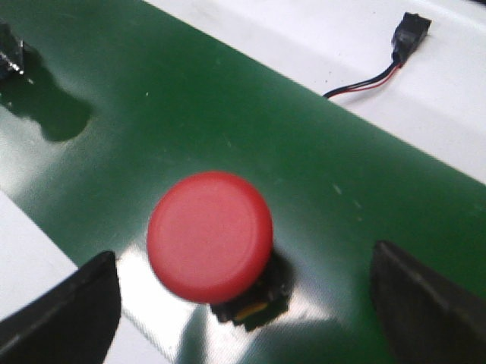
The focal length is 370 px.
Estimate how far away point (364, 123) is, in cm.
19.2
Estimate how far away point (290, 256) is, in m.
0.17
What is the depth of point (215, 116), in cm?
20.9
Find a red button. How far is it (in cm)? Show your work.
Position in the image: (209, 236)
Endpoints: (209, 171), (209, 302)
Span in the image = 302 - 171 = 131 px
True span ≈ 3.9 cm
Depth = focal length · true span / span in the image = 370 · 3.9 / 131 = 11.0 cm
